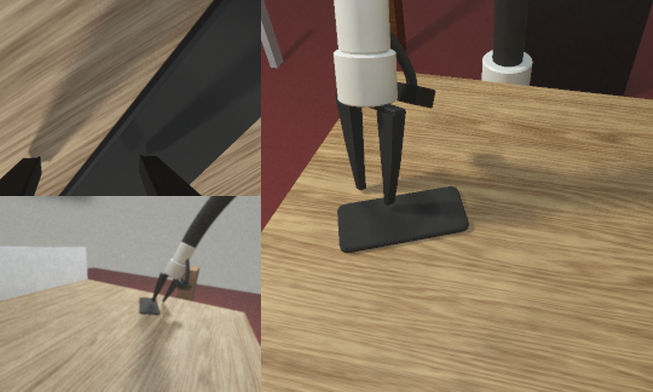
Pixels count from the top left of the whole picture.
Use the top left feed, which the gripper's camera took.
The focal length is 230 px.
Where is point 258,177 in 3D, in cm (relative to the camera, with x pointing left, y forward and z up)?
(-10.2, 20.2, -6.6)

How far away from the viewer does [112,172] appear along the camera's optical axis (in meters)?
0.127

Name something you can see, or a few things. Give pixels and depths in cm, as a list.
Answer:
- phone (190,107): 12.4 cm

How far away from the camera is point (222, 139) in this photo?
0.146 m

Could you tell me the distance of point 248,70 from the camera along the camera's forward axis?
125 millimetres

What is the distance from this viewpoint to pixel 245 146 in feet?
0.568

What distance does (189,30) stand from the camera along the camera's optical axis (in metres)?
0.112

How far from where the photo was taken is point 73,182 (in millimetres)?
126

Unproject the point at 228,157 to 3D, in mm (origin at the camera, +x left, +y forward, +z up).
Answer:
(-68, 173, -43)

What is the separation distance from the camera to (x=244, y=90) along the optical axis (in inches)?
5.17

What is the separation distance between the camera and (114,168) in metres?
0.126
